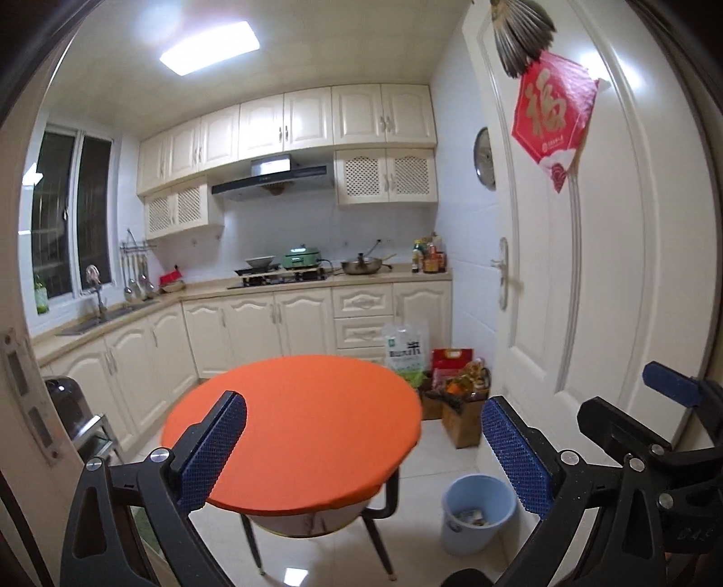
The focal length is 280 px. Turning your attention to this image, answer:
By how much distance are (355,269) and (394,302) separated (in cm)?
39.1

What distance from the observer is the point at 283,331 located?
2.273 m

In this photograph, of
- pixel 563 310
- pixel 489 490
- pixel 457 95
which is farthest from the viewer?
pixel 457 95

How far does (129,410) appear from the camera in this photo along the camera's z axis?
4.363 ft

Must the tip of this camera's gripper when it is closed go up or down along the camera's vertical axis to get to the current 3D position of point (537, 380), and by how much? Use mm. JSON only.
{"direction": "down", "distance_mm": 153}

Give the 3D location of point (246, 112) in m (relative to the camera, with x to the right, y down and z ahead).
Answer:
(-1.042, -1.829, 1.976)

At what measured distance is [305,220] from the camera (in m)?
2.606

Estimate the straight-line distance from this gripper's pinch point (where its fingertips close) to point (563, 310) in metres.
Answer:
0.635

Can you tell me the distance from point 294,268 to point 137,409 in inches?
64.82

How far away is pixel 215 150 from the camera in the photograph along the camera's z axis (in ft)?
6.818

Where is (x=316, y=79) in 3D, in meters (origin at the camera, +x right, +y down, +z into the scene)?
(-0.383, -2.016, 1.831)

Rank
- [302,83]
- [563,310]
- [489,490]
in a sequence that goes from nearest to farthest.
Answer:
[563,310] → [489,490] → [302,83]

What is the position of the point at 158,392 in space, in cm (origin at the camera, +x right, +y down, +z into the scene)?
(-150.7, 58.9, 168.0)

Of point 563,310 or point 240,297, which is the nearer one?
point 563,310

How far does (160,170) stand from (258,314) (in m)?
1.926

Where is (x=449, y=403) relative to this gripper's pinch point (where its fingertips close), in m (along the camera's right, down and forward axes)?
(0.491, 0.467, 1.345)

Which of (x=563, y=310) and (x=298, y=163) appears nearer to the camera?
(x=563, y=310)

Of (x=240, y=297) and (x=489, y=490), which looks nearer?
(x=489, y=490)

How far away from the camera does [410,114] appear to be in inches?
75.45

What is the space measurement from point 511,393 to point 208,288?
2.460 metres

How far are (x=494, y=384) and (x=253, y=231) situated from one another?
253.9 cm

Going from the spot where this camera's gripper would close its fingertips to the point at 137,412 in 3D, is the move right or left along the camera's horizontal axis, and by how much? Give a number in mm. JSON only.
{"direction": "left", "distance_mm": 1502}

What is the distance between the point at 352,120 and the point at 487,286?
5.580 feet

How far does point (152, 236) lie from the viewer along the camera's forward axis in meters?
2.400

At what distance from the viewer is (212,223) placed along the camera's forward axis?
8.001 ft

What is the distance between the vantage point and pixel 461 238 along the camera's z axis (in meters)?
1.789

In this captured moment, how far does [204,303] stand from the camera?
2239 millimetres
